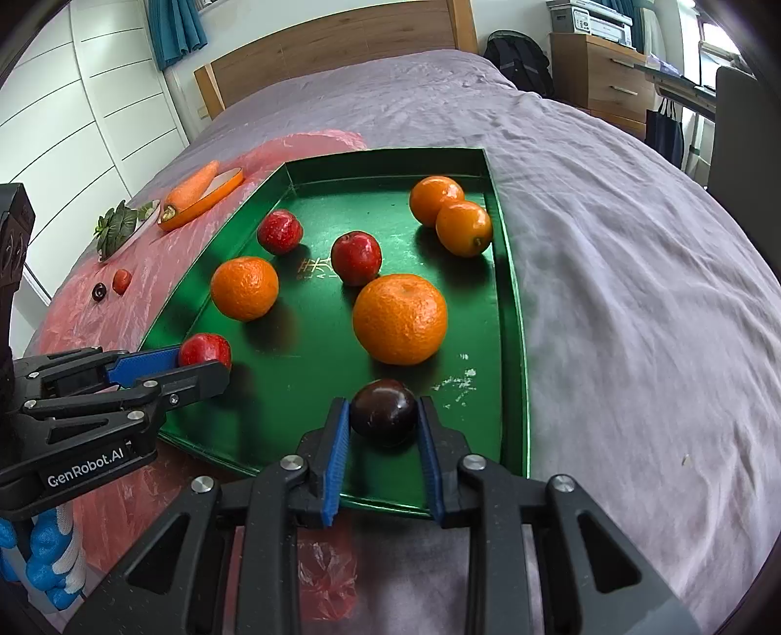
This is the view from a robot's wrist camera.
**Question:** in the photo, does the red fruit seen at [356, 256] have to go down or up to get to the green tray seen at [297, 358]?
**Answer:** down

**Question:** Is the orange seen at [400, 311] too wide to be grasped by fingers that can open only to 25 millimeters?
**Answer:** yes

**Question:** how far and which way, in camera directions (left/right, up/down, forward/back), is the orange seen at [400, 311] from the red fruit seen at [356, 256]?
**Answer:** 22 millimeters to the right / 35 millimeters down / 43 millimeters back

